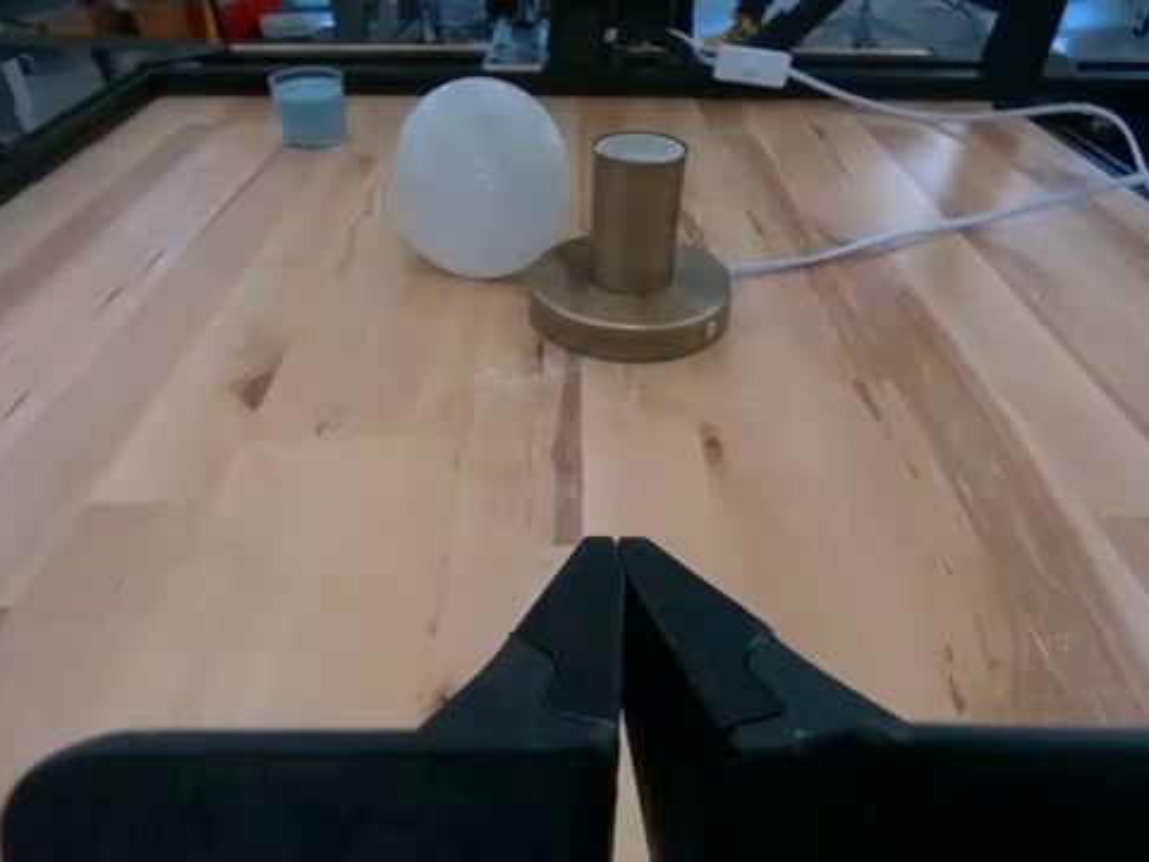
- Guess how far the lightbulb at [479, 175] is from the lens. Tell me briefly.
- Along the camera's viewing axis, the lightbulb at [479, 175] is 378 millimeters out.
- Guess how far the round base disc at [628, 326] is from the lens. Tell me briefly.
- Along the camera's viewing axis, the round base disc at [628, 326] is 339 millimeters out.
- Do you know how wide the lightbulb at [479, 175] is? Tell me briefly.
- The real-world width of the lightbulb at [479, 175] is close to 87 millimeters.
